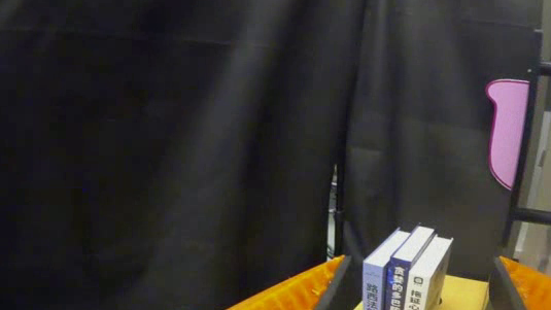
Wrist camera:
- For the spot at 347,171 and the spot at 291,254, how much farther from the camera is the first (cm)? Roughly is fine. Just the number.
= 10
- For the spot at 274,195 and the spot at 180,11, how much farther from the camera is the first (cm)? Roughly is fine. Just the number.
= 16
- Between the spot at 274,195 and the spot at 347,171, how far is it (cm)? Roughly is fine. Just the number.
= 23
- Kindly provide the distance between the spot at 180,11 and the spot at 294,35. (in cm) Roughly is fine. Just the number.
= 21
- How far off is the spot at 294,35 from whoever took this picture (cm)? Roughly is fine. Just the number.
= 54
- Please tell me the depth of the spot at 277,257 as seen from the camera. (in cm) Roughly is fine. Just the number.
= 61
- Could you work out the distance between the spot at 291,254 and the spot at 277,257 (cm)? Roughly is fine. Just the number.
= 4
